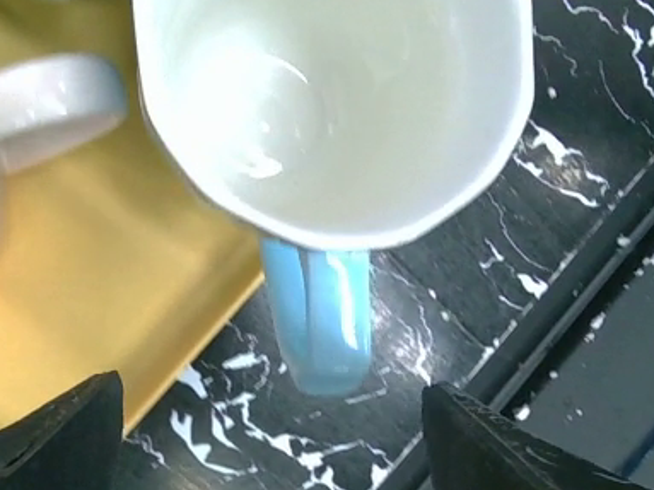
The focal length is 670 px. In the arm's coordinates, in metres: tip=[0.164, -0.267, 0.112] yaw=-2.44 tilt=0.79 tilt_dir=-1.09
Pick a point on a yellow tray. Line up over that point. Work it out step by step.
Yellow tray: at (118, 272)
Spot straight below the gripper: (216, 336)
Error right in the picture: about -0.035 m
Error up in the picture: about 0.023 m
Picture right, in the arm's axes = (cos(yaw), sin(yaw)) = (cos(-2.44), sin(-2.44)) = (-0.764, -0.645)
Picture up, in the arm's axes = (-sin(yaw), cos(yaw)) = (0.645, -0.764)
Move = error right * picture right + error up * picture up = -0.035 * (-0.764, -0.645) + 0.023 * (0.645, -0.764) = (0.042, 0.005) m
Goal = tip + move = (0.164, -0.267) + (0.042, 0.005) = (0.206, -0.262) m
Distance to move = sqrt(0.042^2 + 0.005^2) = 0.042 m
Already lined up (within 0.02 m)? 0.042 >= 0.02, so no
